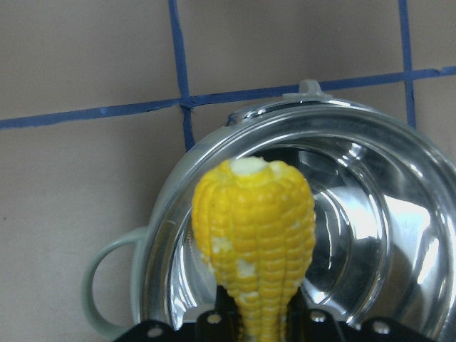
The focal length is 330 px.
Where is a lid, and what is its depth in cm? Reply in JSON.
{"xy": [382, 183], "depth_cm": 26.8}
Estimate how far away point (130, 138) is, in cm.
32.1
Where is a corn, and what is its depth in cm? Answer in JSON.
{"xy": [254, 214], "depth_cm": 12.2}
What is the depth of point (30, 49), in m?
0.304
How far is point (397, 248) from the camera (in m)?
0.282
